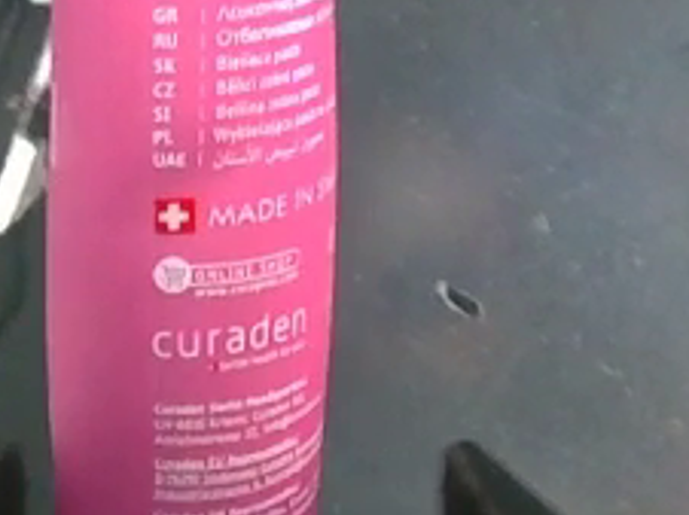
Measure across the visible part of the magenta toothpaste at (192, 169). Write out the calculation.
Real span ≈ 2.6 cm
Edge pixels: (50, 169), (333, 169)
Apparent span = 333 − 50 = 283 px
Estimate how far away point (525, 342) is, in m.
0.520
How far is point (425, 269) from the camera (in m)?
0.497
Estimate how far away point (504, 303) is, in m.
0.518
